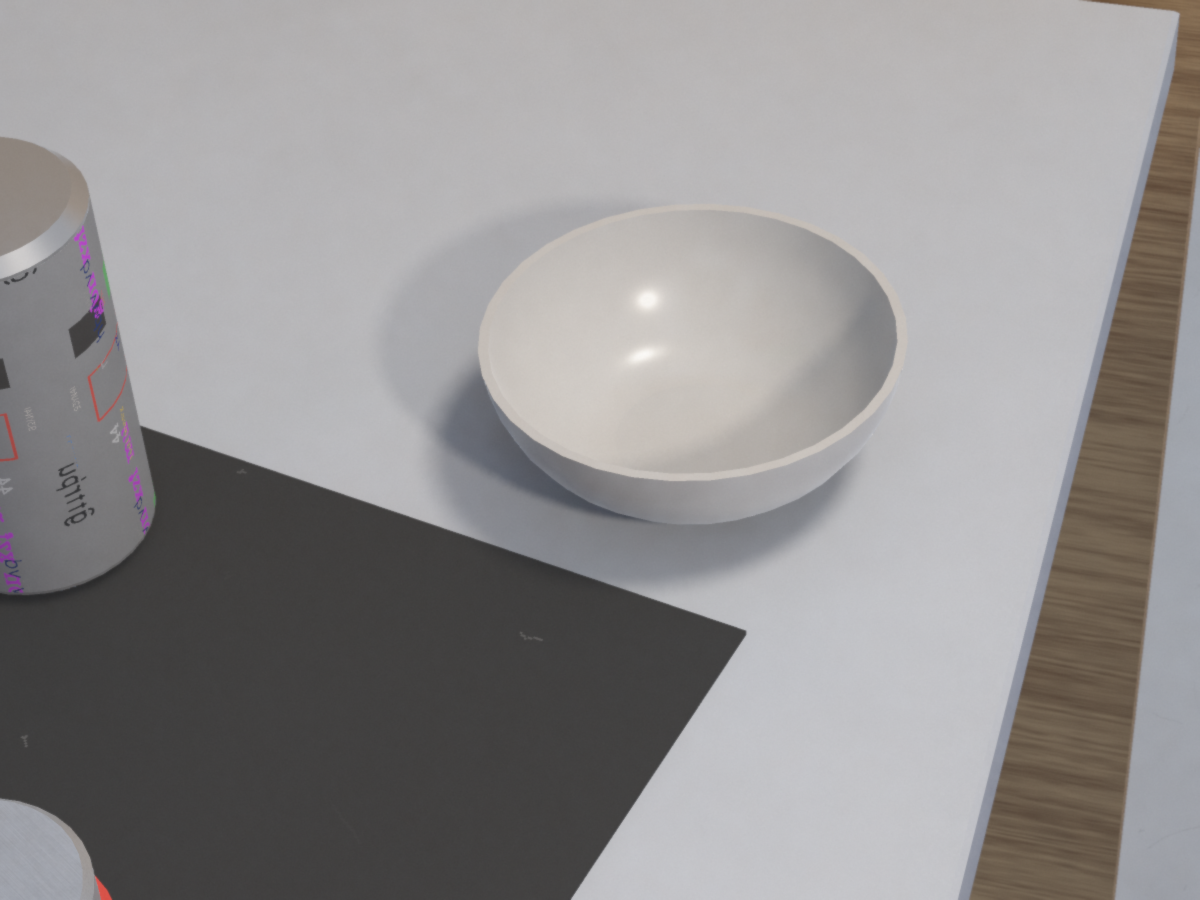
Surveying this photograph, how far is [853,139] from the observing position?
0.96 meters

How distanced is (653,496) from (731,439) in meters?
0.07

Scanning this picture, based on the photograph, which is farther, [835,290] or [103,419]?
[835,290]

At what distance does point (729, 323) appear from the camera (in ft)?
2.87

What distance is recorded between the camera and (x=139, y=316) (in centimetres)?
91.3

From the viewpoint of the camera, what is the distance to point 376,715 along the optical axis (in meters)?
0.78

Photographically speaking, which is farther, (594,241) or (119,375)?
(594,241)

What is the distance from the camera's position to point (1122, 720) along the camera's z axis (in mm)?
1290

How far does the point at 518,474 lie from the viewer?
2.781ft

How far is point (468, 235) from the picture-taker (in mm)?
936

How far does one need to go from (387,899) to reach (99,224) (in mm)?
316

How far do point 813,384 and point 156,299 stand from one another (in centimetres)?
22.1

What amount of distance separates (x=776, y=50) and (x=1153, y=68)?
0.13 metres

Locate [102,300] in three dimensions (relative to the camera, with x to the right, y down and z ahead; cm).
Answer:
(-13.7, -4.1, 77.5)

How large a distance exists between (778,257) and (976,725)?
17.6 centimetres

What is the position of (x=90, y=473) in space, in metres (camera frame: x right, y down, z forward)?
(-0.144, 0.007, 0.794)

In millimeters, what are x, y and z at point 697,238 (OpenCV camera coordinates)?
(30, -66, 872)

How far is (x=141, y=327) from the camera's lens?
0.91 metres

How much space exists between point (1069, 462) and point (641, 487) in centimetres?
14.8

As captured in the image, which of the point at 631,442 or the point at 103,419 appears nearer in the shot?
the point at 103,419

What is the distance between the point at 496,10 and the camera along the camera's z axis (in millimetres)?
1035
